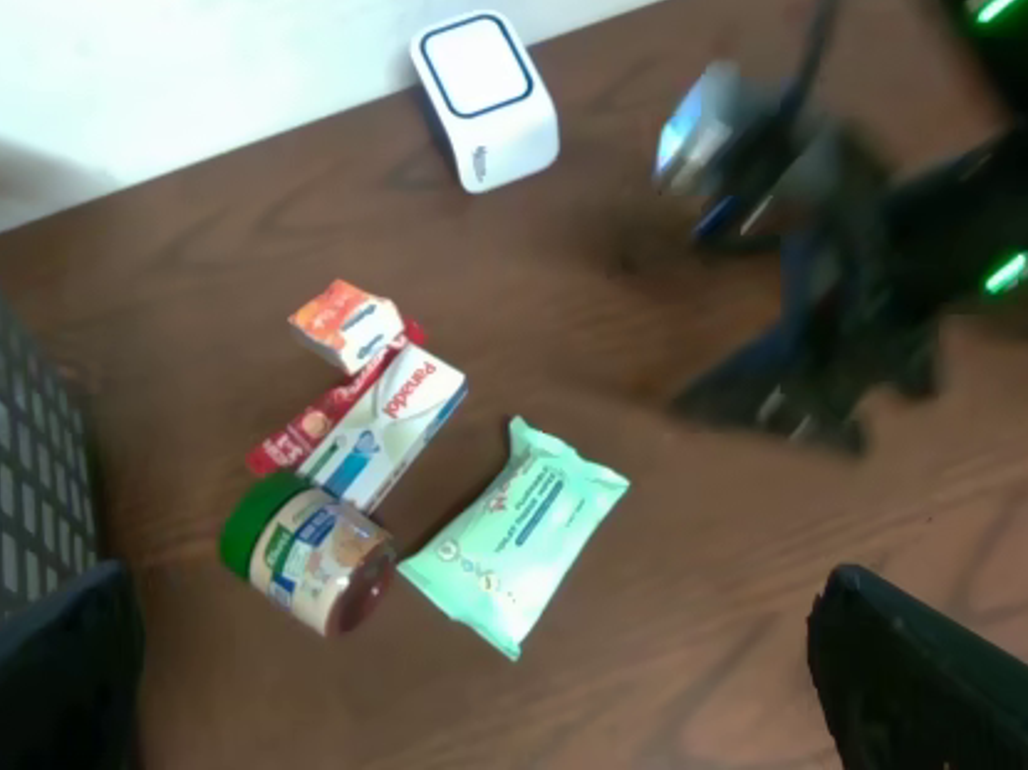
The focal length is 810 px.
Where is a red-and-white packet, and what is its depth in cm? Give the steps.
Pixel: (283, 449)
Edges: (256, 473), (422, 332)
Apparent size = sqrt((422 - 256)^2 + (473 - 332)^2) = 218 px
Physical size ≈ 15.2 cm
Distance from the camera = focal length * physical size / apparent size = 810 * 15.2 / 218 = 56.5 cm
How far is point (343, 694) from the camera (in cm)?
46.7
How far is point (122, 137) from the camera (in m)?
0.674
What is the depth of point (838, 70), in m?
0.713
